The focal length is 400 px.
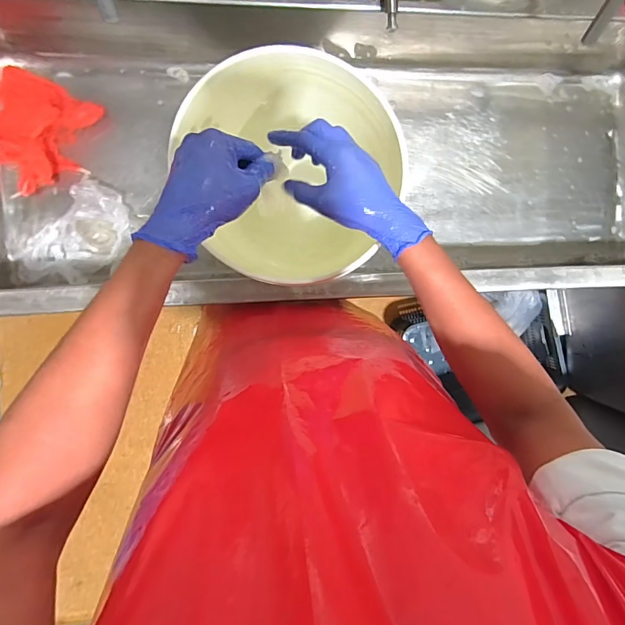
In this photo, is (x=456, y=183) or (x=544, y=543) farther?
(x=456, y=183)

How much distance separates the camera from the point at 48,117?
755 millimetres

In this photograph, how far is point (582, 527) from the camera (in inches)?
9.52

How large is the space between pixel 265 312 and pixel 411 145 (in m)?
0.486

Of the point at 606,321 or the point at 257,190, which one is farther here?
the point at 606,321

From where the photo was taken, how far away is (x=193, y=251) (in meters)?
0.386

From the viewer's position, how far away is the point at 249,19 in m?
0.798

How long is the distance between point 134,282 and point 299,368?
0.514 ft

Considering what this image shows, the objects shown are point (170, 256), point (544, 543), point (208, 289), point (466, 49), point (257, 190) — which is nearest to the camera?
point (544, 543)

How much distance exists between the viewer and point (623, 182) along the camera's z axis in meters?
0.793

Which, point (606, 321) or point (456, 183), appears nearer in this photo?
point (456, 183)

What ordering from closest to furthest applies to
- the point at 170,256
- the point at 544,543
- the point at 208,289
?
the point at 544,543
the point at 170,256
the point at 208,289

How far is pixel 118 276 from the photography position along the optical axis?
363 mm

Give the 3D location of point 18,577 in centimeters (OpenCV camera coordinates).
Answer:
(-18.1, 16.6, 30.0)

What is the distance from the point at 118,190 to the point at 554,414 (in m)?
0.829

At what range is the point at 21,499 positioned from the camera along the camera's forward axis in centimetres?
32.9

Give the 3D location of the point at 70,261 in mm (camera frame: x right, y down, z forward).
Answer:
(-439, -101, 823)

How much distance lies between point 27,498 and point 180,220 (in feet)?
0.770

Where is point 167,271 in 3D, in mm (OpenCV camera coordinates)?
(-124, -39, 379)

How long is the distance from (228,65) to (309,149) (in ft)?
0.561

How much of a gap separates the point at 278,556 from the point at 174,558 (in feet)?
0.240

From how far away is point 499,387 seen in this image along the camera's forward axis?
15.58 inches

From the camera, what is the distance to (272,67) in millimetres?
512
